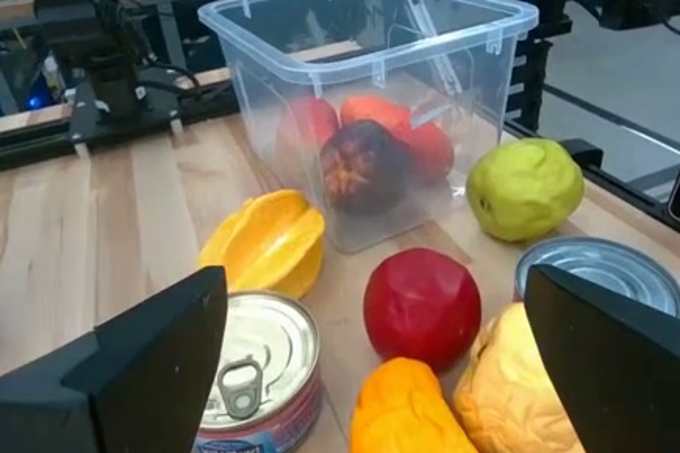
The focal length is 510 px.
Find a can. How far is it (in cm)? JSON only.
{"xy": [602, 261], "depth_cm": 29.9}
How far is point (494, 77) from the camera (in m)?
0.35
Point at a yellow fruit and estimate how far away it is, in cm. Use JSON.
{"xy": [526, 178], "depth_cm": 33.2}
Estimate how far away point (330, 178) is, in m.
0.34
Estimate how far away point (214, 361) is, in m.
0.10
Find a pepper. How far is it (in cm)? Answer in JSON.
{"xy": [407, 435], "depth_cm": 20.4}
